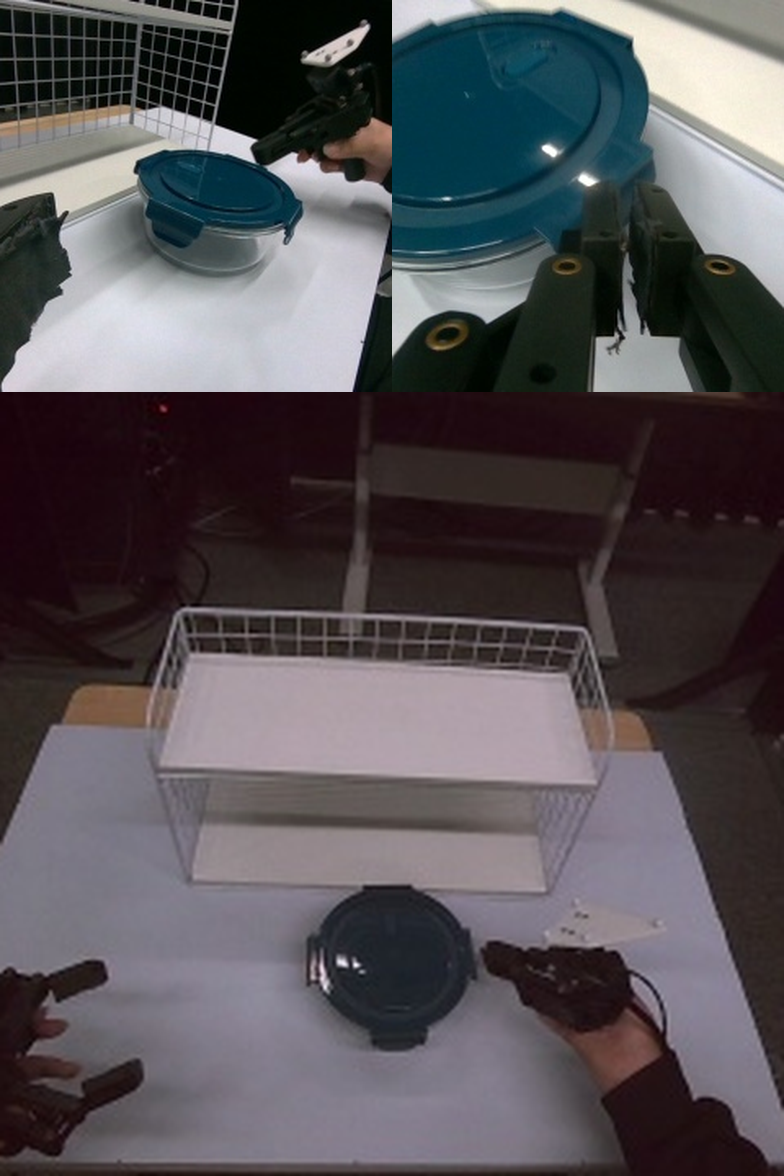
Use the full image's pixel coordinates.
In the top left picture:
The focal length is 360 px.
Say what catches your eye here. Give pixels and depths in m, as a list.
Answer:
- dark blue clip-on lid [212,186]: 0.313 m

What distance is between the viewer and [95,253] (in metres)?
0.314

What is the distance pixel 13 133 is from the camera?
19.94 inches

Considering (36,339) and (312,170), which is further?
(312,170)

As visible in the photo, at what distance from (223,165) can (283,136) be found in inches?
3.29

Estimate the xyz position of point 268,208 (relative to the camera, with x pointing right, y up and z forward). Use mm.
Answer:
(63, -11, 307)

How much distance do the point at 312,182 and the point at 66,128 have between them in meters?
0.400

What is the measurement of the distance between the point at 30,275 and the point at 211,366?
0.190m

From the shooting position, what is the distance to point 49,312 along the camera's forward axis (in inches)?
9.77

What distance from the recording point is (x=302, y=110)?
1.345ft

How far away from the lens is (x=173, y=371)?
8.86 inches

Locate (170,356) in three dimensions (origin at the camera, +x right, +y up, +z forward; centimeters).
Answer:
(-1.7, -10.7, 23.4)

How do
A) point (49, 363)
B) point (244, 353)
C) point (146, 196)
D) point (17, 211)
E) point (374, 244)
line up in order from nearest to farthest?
1. point (17, 211)
2. point (49, 363)
3. point (244, 353)
4. point (146, 196)
5. point (374, 244)

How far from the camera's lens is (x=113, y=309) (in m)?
0.261

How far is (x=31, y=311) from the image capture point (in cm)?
7.6

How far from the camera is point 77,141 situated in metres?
0.494

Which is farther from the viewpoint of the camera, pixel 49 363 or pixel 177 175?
pixel 177 175

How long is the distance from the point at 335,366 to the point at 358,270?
141 mm
